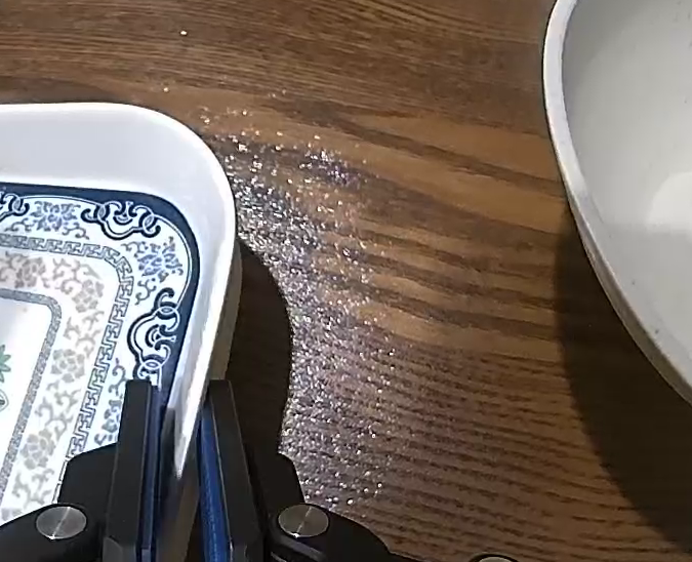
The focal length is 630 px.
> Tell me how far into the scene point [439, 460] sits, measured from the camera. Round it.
Roughly 0.15m from the viewpoint.
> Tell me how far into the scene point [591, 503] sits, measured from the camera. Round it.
Roughly 0.14m from the viewpoint.
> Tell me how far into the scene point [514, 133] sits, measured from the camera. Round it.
Roughly 0.19m from the viewpoint.
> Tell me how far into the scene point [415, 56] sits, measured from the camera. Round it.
Roughly 0.20m from the viewpoint.
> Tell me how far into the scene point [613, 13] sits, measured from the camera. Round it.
Roughly 0.15m from the viewpoint.
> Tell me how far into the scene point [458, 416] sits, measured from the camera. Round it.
Roughly 0.15m from the viewpoint.
